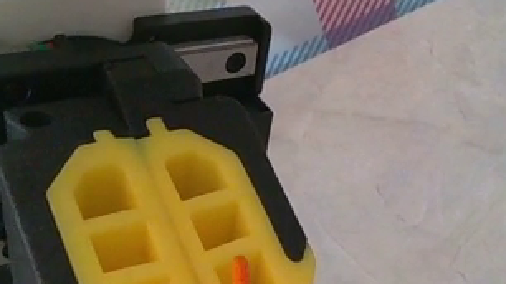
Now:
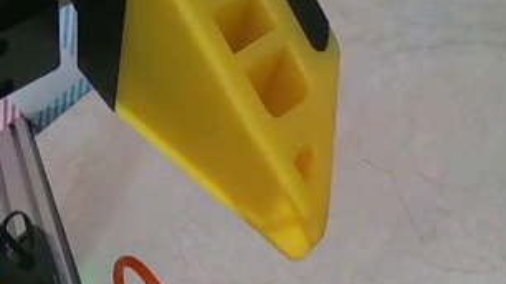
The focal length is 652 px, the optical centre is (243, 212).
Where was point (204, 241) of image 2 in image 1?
out of view
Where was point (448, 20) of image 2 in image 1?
out of view
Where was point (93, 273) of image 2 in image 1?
out of view
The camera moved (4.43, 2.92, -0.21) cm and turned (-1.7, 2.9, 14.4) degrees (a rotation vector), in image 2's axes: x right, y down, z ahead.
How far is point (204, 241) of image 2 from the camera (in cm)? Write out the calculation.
Match in image 1: out of view, so can't triangulate
Depth by eye ≈ 47.8 cm
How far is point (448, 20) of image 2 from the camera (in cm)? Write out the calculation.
Match in image 1: out of view, so can't triangulate
Depth by eye ≈ 48.0 cm
